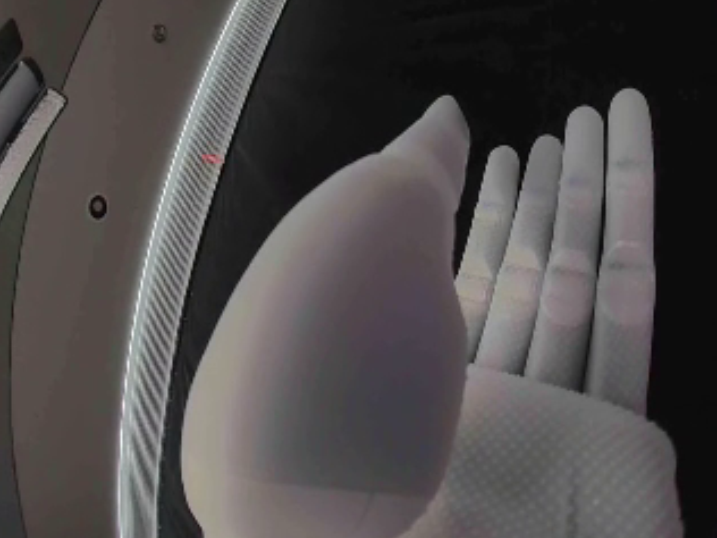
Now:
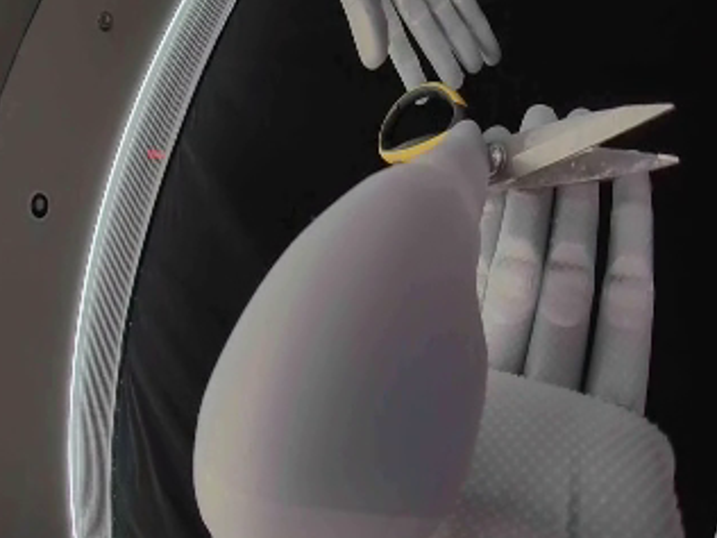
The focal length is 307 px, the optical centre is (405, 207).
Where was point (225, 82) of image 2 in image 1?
[277, 89]
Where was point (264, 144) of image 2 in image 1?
[323, 145]
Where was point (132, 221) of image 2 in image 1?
[187, 222]
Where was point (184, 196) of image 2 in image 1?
[241, 196]
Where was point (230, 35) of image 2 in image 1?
[278, 44]
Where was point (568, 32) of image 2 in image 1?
[604, 37]
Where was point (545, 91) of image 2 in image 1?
[587, 91]
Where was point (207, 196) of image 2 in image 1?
[266, 195]
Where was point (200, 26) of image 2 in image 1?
[248, 36]
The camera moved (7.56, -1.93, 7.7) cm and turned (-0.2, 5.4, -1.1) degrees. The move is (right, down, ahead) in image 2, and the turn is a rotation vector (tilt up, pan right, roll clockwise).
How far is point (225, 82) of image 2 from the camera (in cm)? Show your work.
Match in image 1: (277, 89)
Lens distortion: too large to triangulate
Estimated depth ≈ 109.4 cm
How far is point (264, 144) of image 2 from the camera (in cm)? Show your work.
Match in image 1: (323, 145)
Lens distortion: too large to triangulate
Estimated depth ≈ 88.6 cm
